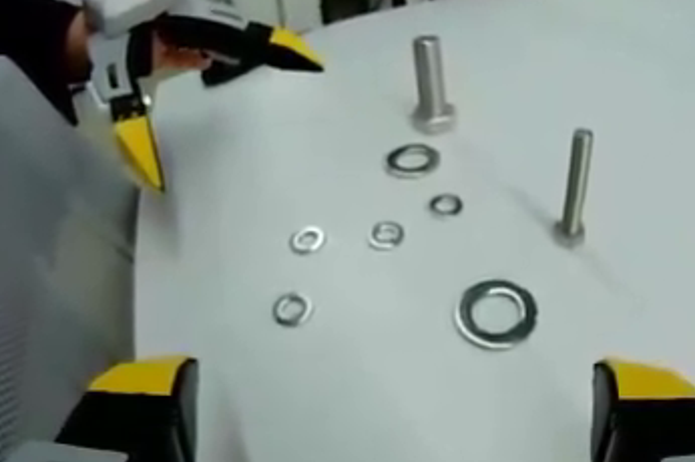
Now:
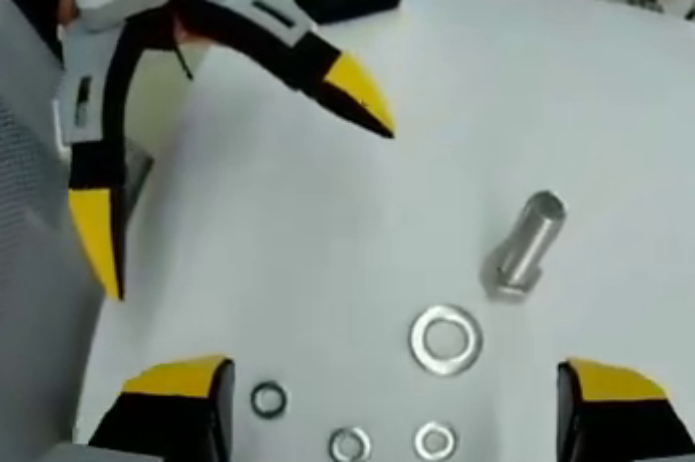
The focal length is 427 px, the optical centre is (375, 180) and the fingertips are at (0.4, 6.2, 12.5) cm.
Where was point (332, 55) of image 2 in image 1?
[269, 30]
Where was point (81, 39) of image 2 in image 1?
[102, 44]
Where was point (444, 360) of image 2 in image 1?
[414, 170]
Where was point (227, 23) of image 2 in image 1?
[196, 27]
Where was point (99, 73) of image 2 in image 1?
[120, 60]
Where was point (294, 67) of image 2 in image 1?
[247, 45]
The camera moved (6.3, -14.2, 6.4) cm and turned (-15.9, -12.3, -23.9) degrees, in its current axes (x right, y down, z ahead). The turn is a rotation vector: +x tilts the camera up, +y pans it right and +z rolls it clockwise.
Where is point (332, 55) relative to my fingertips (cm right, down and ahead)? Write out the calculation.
In image 1: (269, 30)
Lens distortion: too large to triangulate
Depth ≈ 19.7 cm
Right of the camera ≈ -2.0 cm
Down from the camera ≈ -6.0 cm
From the fingertips = (right, down, depth) - fingertips = (-2.0, -6.0, 19.7) - (0.4, 6.2, 12.5) = (-2.4, -12.2, 7.2) cm
Between the fingers? no
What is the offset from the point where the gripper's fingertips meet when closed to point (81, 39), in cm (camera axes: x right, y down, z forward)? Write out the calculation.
In image 1: (102, 44)
Lens distortion: too large to triangulate
Depth ≈ 15.3 cm
Right of the camera ≈ -13.4 cm
Down from the camera ≈ -6.5 cm
From the fingertips = (right, down, depth) - fingertips = (-13.4, -6.5, 15.3) - (0.4, 6.2, 12.5) = (-13.8, -12.7, 2.8) cm
Between the fingers? no
